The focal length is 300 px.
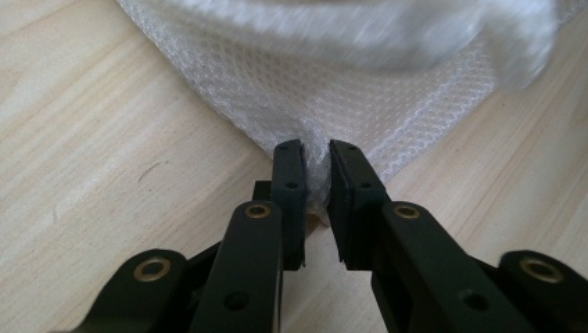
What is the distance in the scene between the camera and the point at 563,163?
136mm

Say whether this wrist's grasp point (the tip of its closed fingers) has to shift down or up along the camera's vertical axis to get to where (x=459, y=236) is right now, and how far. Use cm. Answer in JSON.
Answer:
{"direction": "down", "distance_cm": 2.1}

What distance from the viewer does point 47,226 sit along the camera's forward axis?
98 millimetres

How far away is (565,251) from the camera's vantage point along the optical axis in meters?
0.13

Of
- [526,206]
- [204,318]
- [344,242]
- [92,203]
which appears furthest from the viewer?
[526,206]

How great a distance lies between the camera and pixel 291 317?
10.4 centimetres

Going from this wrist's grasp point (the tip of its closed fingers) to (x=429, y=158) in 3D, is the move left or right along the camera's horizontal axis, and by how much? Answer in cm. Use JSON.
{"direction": "right", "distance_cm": 4.7}

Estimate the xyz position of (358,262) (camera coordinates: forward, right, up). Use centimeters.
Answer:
(7.9, 1.7, -2.5)

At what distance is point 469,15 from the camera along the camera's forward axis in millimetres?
119

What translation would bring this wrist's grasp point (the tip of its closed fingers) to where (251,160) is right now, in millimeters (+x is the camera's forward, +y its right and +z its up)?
(0, -26, 10)

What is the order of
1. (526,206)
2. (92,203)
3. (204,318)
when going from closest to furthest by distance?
(204,318) < (92,203) < (526,206)

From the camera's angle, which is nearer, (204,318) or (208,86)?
(204,318)

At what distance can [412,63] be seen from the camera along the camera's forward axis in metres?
0.12

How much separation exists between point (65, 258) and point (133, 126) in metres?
0.05

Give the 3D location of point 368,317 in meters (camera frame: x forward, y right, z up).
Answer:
(0.108, 0.027, -0.054)

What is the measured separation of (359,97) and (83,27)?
11.0 cm

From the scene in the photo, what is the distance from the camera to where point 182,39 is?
10.5 centimetres

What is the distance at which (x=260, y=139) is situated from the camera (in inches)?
4.11

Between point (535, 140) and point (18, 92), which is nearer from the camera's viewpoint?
point (18, 92)

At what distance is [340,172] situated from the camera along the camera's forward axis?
0.08 metres

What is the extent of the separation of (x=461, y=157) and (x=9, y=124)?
0.566ft

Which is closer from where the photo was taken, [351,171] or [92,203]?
[351,171]

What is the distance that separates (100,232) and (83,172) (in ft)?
0.07

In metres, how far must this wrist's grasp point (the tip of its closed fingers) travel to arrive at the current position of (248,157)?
0.03

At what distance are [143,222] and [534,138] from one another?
0.554 ft

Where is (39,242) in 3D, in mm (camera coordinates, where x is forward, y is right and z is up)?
(97, -83, -24)
